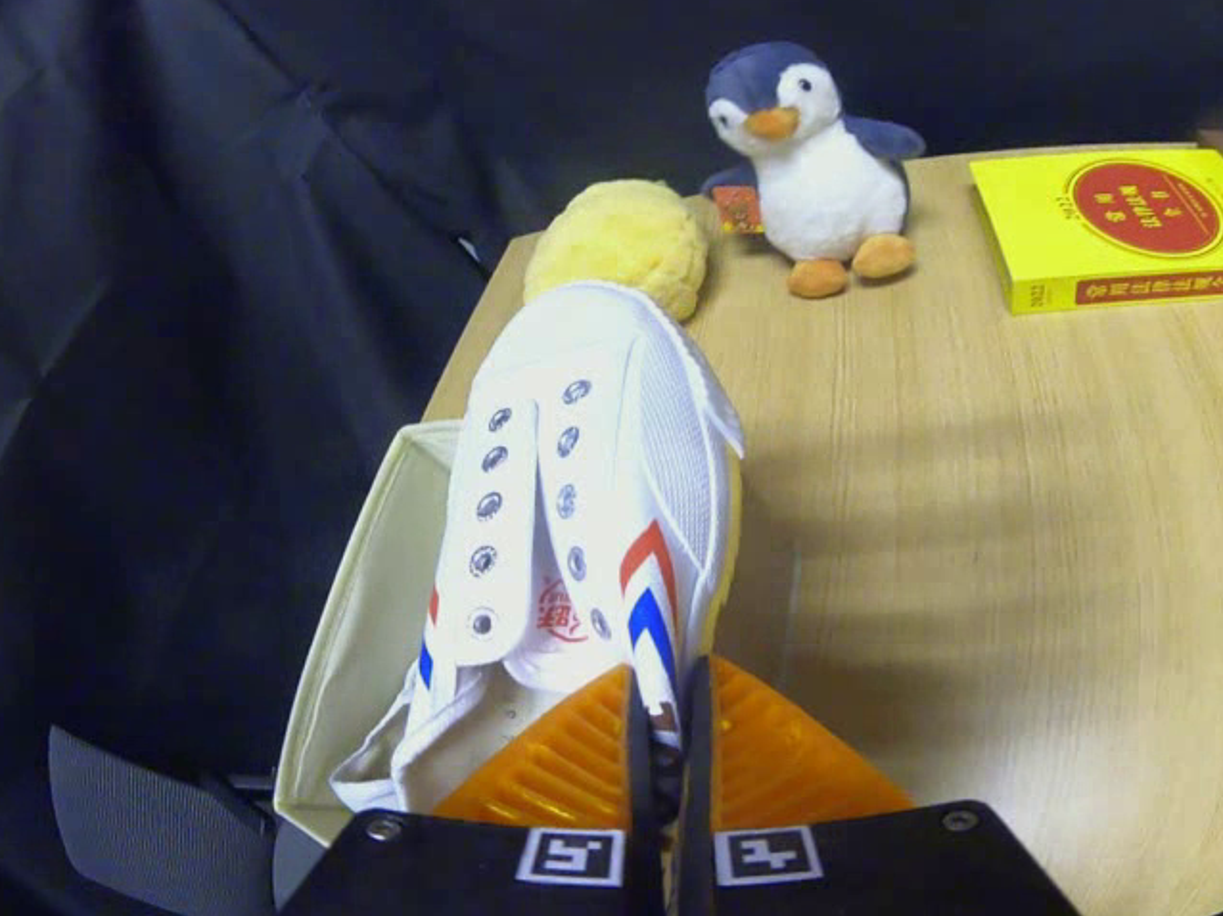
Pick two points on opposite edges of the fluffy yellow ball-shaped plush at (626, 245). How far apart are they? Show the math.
Real size ≈ 14.2 cm
Opposite edges: (539, 236), (709, 255)
Size in the image = √((709 − 539)² + (255 − 236)²) = 171 px
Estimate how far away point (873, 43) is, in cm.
52.2
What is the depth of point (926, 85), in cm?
54.5
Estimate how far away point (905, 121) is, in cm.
59.6
